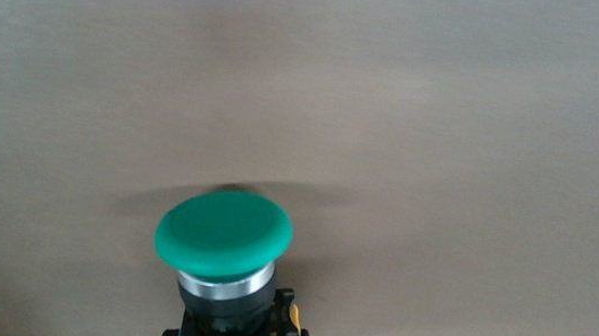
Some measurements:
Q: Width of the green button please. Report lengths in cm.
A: 3.8 centimetres
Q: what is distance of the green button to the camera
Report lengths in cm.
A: 12.2 centimetres
